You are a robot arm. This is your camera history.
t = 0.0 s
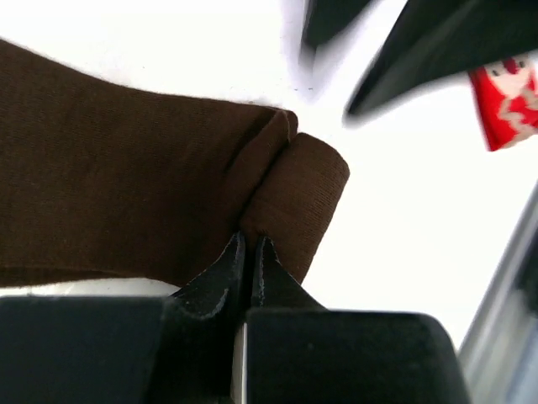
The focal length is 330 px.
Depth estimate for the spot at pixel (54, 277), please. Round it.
5 in.
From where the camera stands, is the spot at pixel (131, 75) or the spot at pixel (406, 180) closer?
The spot at pixel (131, 75).
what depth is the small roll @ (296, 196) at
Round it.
6 in.
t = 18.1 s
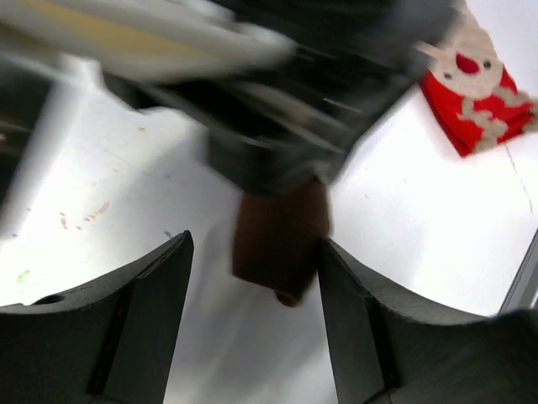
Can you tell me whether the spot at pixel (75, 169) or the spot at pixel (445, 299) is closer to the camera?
The spot at pixel (75, 169).
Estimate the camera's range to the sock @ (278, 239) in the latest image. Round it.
5 in.
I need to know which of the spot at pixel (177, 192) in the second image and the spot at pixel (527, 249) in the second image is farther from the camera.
The spot at pixel (527, 249) in the second image.
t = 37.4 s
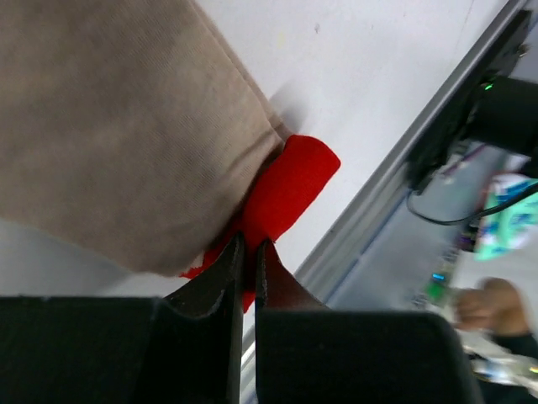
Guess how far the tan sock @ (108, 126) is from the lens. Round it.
4 in.
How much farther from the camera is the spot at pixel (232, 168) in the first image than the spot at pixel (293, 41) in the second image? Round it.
4 in.
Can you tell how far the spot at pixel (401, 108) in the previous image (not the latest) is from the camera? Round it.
9 in.
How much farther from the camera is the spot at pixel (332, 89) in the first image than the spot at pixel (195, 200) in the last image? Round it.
3 in.
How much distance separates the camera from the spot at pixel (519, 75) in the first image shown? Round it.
11 in.
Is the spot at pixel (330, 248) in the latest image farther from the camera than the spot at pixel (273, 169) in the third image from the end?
Yep.
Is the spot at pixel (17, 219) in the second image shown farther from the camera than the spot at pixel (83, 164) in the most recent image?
Yep.
